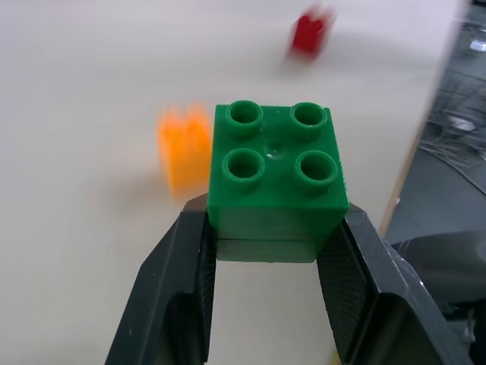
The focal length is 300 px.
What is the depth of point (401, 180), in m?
0.21
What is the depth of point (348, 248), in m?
0.07
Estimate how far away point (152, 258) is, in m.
0.07
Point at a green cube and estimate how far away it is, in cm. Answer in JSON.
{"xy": [277, 197], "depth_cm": 7.0}
